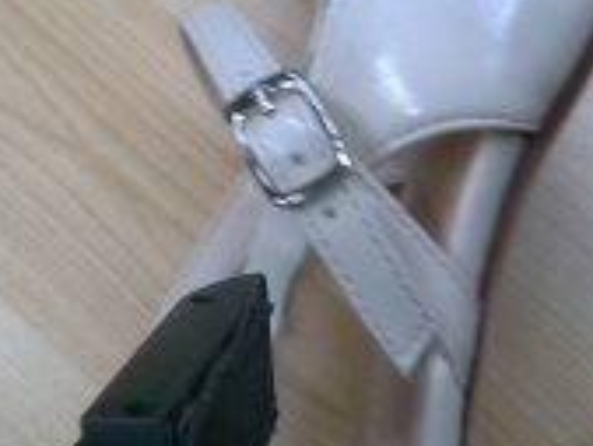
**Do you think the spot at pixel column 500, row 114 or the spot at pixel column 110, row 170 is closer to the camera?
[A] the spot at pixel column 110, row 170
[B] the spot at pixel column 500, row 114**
B

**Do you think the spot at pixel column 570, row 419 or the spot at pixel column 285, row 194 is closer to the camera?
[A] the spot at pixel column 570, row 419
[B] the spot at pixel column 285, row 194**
B

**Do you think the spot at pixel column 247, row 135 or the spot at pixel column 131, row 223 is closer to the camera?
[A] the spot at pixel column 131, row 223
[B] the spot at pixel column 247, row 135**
B

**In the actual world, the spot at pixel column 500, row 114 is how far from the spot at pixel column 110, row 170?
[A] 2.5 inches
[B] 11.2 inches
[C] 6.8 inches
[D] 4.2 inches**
D

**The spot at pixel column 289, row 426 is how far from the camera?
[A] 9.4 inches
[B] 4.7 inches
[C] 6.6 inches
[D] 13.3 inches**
C

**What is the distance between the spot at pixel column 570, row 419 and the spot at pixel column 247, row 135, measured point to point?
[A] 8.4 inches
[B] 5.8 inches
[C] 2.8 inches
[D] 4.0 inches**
D

